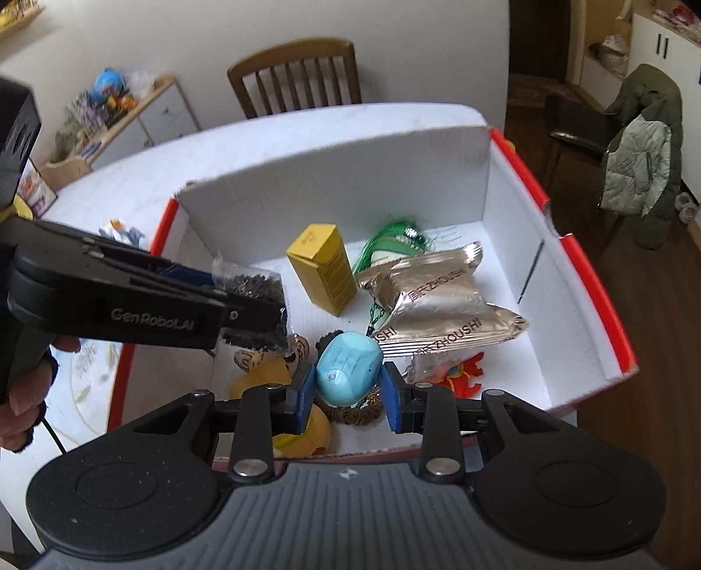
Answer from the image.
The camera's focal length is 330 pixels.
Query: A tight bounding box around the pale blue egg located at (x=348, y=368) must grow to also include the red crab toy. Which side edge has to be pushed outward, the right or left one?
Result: right
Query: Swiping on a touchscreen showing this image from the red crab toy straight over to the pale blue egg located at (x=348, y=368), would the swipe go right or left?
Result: left
